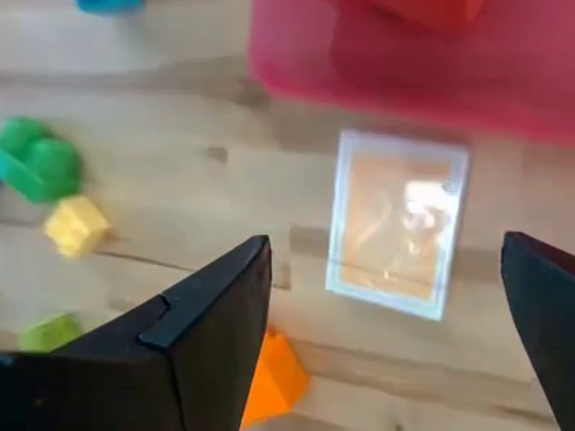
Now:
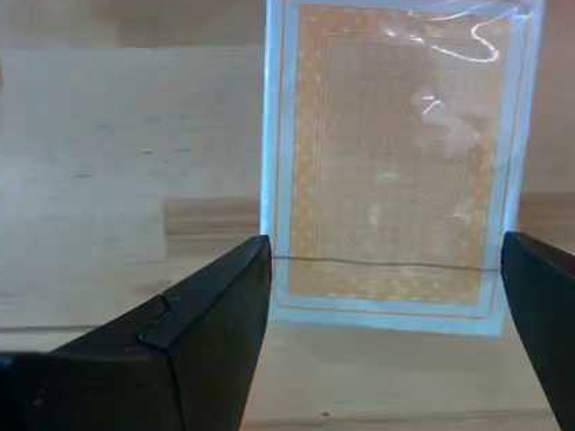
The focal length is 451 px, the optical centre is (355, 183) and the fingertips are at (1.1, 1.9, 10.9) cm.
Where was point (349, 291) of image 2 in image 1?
[367, 282]
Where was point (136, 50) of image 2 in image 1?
[286, 153]
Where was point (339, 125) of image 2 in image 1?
[370, 203]
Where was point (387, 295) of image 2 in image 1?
[387, 289]
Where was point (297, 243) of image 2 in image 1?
[344, 255]
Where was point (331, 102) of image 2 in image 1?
[365, 194]
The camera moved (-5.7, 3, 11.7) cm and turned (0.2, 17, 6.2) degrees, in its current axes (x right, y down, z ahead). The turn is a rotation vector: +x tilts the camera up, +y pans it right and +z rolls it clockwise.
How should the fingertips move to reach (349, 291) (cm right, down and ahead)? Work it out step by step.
Same point in image 1: (367, 282)
Lens distortion: small
Corrected for the turn = (367, 282) rotated by (-0.2, -17, -6.2) degrees = (242, 293)
Parallax in x = 242 - 349 = -107 px
Pixels from centre = 242 - 355 = -113 px
Depth = (focal length * move right - pixels from centre * move ahead) / parallax = (451 * (-5.7) - (-113) * 11.7) / (-107) = (-2570.7 - (-1322.1)) / (-107) = -1248.6 / (-107) = 11.7 cm
Right of the camera = (x - centre x) * depth / focal length = (349 - 355) * 11.7 / 451 = -0.2 cm
Down from the camera = (y - centre y) * depth / focal length = (291 - 183) * 11.7 / 451 = 2.8 cm
From the fingertips = (right, down, depth) - fingertips = (-0.2, 2.8, 11.7) - (1.1, 1.9, 10.9) = (-1.3, 0.9, 0.8) cm
If I closed now, would that point be between the fingertips? maybe
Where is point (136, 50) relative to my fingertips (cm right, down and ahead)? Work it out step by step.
Same point in image 1: (286, 153)
Lens distortion: small
Corrected for the turn = (286, 153) rotated by (-0.2, -17, -6.2) degrees = (135, 168)
Parallax in y = 168 - 50 = 118 px
Pixels from centre = 168 - 183 = -15 px
Depth = (focal length * move down - pixels from centre * move ahead) / parallax = (451 * 3 - (-15) * 11.7) / 118 = (1353 - (-175.5)) / 118 = 1528.5 / 118 = 13.0 cm
Right of the camera = (x - centre x) * depth / focal length = (136 - 355) * 13.0 / 451 = -6.3 cm
Down from the camera = (y - centre y) * depth / focal length = (50 - 183) * 13.0 / 451 = -3.8 cm
From the fingertips = (right, down, depth) - fingertips = (-6.3, -3.8, 13.0) - (1.1, 1.9, 10.9) = (-7.4, -5.7, 2.1) cm
If I closed now, would that point be between the fingertips? no
